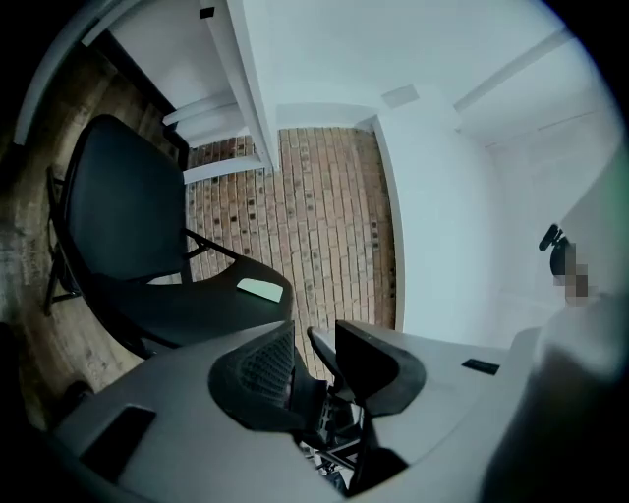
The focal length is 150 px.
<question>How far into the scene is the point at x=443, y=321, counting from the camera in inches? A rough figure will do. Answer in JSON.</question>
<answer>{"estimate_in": 33}</answer>
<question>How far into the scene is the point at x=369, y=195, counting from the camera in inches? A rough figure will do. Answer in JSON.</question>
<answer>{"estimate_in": 35}</answer>
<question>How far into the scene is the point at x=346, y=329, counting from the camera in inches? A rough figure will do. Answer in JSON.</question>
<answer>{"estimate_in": 3}</answer>
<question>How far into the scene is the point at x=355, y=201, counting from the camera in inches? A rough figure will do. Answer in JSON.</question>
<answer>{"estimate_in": 35}</answer>
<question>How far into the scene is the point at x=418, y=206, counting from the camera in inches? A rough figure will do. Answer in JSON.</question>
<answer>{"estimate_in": 30}</answer>
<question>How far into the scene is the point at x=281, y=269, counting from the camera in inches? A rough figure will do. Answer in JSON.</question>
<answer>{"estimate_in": 33}</answer>
